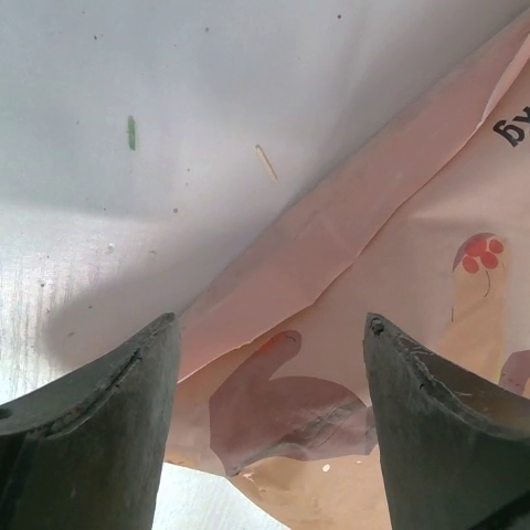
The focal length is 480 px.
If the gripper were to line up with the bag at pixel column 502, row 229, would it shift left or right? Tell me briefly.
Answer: right
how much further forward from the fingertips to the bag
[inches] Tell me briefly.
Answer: About 2.5 inches.
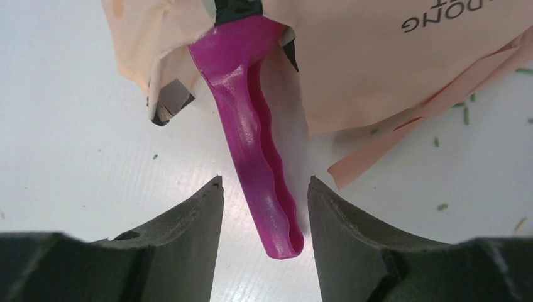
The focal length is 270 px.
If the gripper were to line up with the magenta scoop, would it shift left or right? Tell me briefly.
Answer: left
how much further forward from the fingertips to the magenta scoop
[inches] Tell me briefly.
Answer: About 1.2 inches.
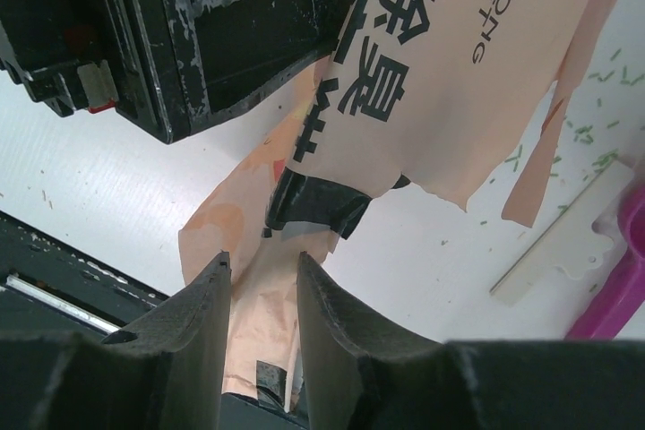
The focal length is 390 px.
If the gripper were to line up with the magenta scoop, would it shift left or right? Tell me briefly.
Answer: right
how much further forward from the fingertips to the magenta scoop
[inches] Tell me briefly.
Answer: About 2.6 inches.
